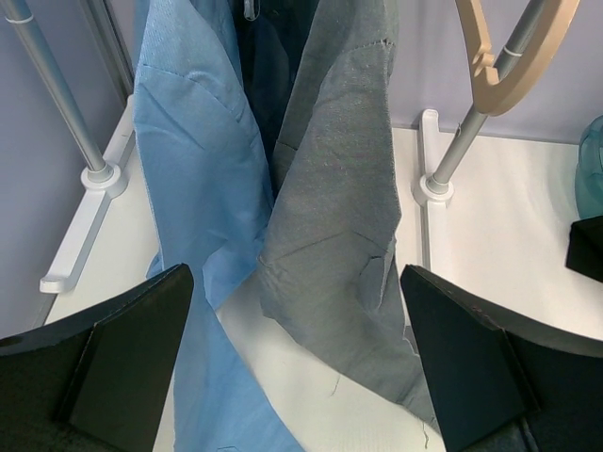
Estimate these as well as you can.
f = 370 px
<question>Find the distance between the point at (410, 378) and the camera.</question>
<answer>Roughly 43.4 cm.</answer>
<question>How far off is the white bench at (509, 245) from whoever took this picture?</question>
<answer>Roughly 55.5 cm.</answer>
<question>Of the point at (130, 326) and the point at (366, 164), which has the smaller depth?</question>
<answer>The point at (130, 326).</answer>
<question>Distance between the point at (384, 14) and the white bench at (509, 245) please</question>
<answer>Roughly 51.0 cm.</answer>
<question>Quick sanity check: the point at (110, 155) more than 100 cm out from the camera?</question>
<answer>No.</answer>
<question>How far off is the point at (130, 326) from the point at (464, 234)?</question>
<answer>Roughly 54.9 cm.</answer>
